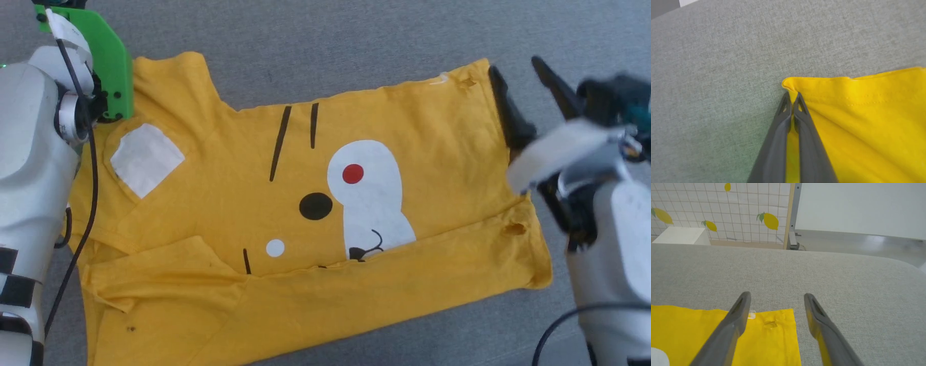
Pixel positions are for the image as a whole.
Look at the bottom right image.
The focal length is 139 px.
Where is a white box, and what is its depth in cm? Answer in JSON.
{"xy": [679, 236], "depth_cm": 73.5}
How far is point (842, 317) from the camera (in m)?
0.202
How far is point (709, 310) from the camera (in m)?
0.197
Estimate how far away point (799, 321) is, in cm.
19.2
